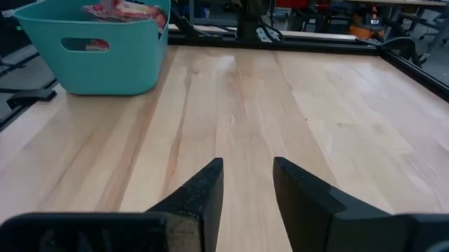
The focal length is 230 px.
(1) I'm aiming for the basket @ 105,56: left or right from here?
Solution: left
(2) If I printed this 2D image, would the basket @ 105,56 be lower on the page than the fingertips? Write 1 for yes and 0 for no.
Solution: 0
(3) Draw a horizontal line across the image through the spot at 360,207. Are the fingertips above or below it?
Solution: above
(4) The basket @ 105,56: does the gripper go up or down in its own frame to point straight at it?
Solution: up
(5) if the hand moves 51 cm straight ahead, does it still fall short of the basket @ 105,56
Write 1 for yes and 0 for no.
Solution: 0
